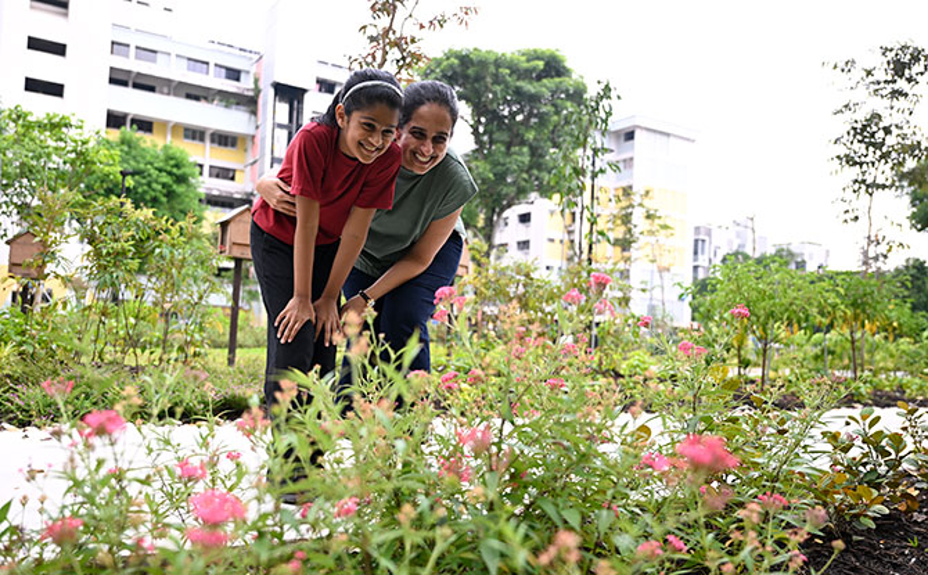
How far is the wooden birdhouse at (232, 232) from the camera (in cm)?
469.5
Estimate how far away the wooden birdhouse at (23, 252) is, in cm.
482.8
